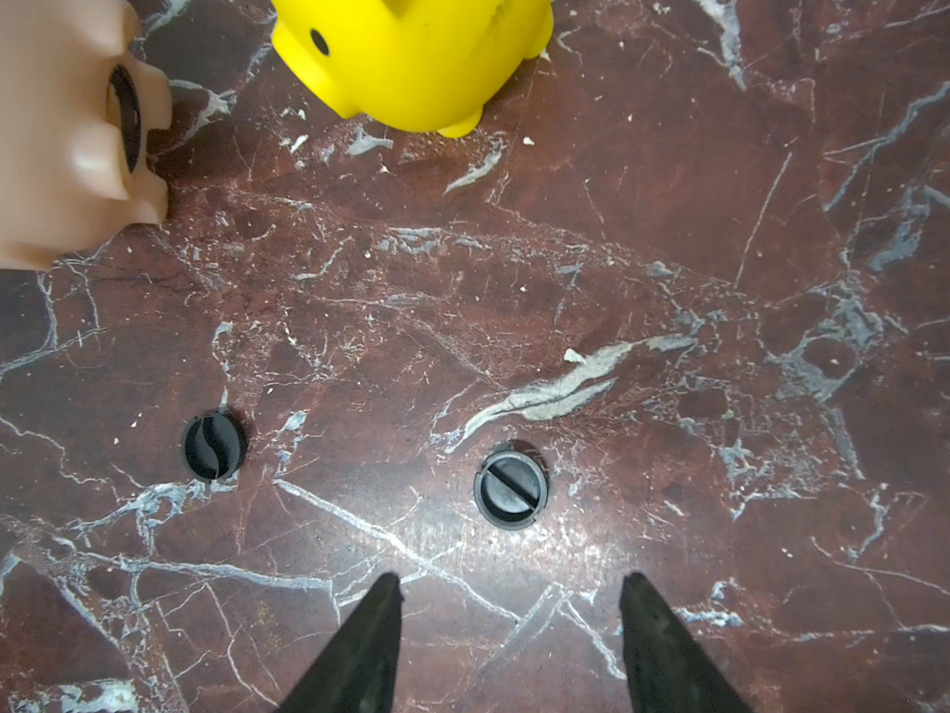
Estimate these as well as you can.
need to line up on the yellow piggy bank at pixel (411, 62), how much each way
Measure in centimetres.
Needs 3 cm to the left and 11 cm up to point at the yellow piggy bank at pixel (411, 62).

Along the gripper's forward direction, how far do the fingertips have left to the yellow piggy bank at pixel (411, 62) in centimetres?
Something like 10 cm.

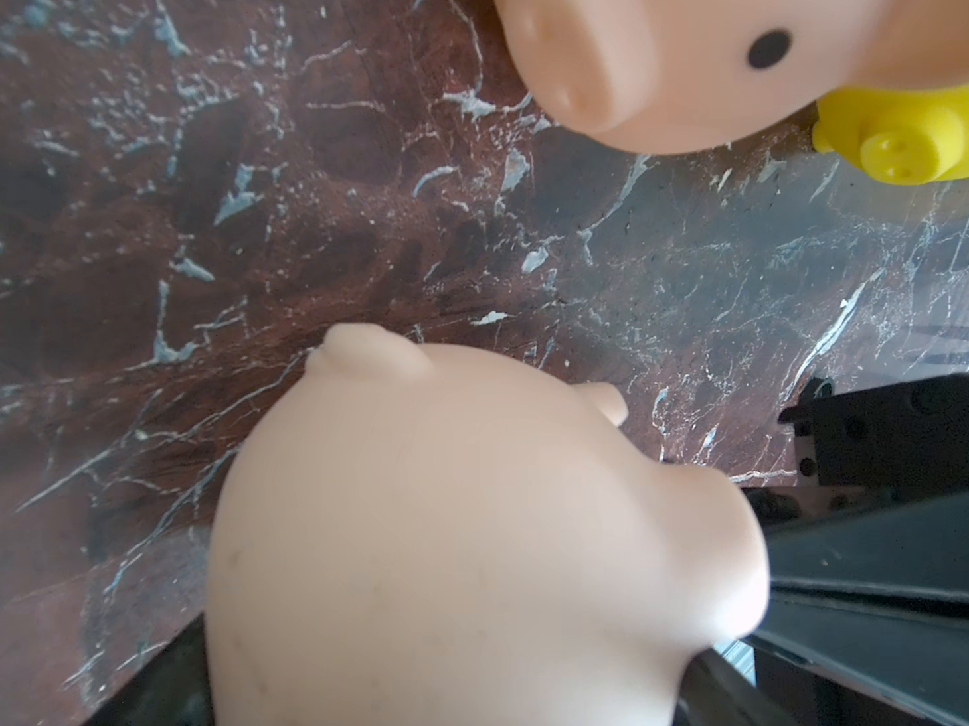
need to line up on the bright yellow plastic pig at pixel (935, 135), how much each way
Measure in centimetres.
Needs 20 cm to the right and 9 cm up to point at the bright yellow plastic pig at pixel (935, 135).

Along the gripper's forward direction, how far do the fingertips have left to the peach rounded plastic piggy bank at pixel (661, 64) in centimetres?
Something like 5 cm.

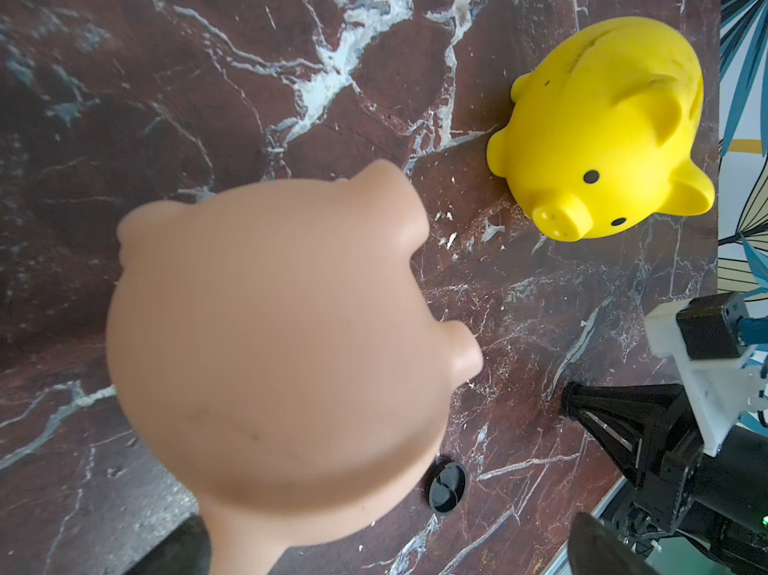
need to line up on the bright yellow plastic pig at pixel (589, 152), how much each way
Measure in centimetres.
Needs 11 cm to the right and 8 cm up to point at the bright yellow plastic pig at pixel (589, 152).

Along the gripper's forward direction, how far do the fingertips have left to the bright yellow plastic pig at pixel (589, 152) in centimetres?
Something like 14 cm.

